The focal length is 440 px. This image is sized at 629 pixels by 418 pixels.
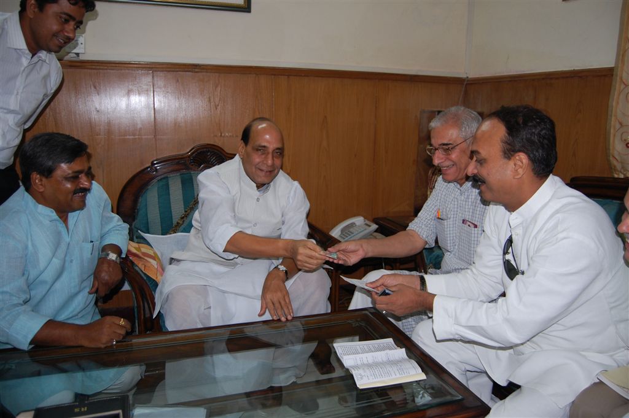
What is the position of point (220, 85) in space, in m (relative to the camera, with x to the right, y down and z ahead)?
(-0.71, -0.93, 3.32)

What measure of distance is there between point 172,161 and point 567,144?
2.79 m

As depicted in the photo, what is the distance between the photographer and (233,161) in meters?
2.73

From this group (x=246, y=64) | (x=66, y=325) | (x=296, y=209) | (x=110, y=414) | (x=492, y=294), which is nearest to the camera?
(x=110, y=414)

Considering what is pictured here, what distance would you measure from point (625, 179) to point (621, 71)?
694 mm

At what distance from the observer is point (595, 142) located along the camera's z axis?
9.77ft

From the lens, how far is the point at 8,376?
1.58m

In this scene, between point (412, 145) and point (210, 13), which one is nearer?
point (210, 13)

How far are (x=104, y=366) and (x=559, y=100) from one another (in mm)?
3293

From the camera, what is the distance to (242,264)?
8.63 ft

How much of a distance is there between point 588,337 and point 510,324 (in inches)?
11.9

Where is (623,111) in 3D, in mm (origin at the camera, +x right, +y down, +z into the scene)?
(1858, -587, 2656)

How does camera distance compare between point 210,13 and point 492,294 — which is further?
point 210,13

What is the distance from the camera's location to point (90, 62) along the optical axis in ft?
9.85

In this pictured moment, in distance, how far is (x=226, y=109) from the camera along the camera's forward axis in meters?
3.36

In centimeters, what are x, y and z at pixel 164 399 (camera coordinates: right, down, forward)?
(-50, 64, 149)

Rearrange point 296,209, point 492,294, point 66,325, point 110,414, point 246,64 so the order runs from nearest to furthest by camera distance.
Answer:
point 110,414 → point 66,325 → point 492,294 → point 296,209 → point 246,64

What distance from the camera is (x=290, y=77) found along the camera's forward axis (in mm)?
3500

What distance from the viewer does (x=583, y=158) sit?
306 centimetres

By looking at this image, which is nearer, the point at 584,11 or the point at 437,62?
the point at 584,11

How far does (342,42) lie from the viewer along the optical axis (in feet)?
11.9

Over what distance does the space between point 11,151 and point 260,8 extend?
1.95m

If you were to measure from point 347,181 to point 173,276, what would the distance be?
1.82 meters
